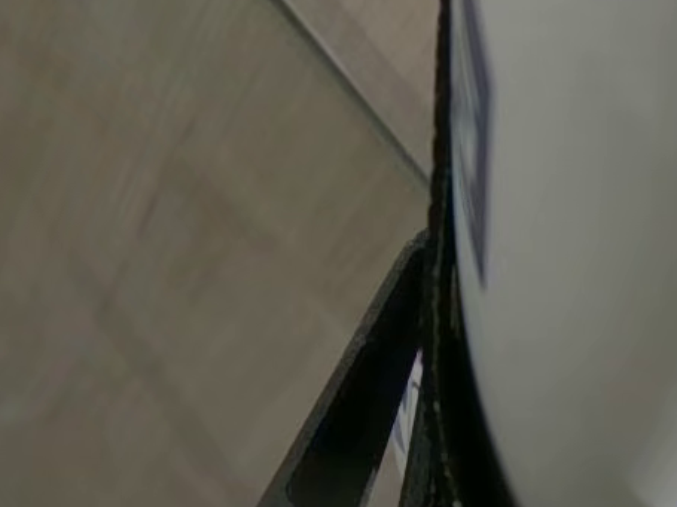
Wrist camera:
(1) is point column 37, row 55 closer than 3 metres to the camera
Reply YES or NO.
Solution: YES
(2) Taking depth into account, what's the distance between point column 351, row 94 and point column 37, row 55? I need it in meters.
Solution: roughly 0.383 metres
(3) Point column 92, row 61 — depth? I need it in meters.
Solution: roughly 0.963 metres
(4) What's the straight distance from point column 95, row 46 over to point column 161, row 149? I need it in meters.
Solution: roughly 0.107 metres
